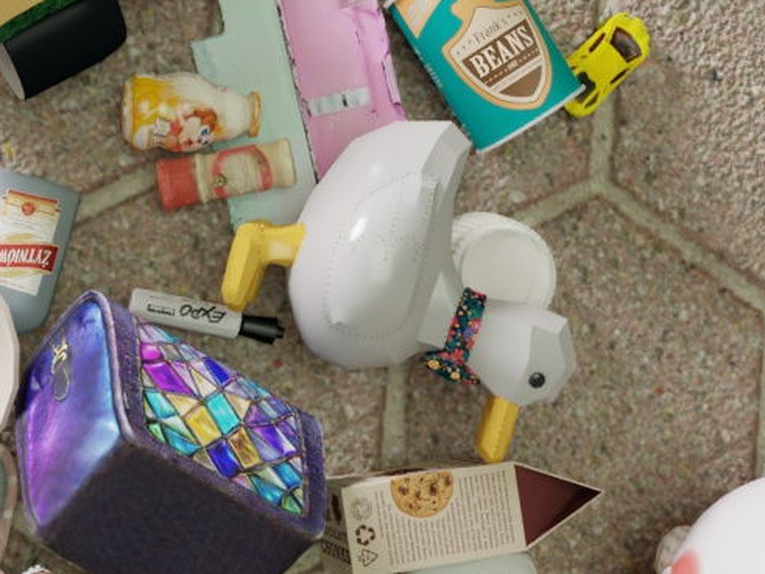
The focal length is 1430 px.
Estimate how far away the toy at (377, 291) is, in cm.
108.0
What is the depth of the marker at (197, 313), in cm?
113.9
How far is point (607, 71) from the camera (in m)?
1.190
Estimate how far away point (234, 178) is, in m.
1.106
